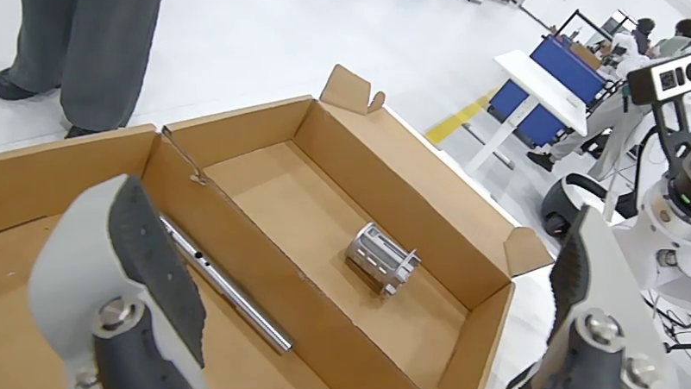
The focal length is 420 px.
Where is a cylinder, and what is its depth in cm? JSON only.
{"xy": [381, 262], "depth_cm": 39.6}
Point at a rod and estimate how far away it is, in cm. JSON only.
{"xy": [226, 280], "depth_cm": 31.9}
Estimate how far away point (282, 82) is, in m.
2.007
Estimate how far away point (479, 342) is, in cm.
38.1
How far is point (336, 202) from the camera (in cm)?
48.6
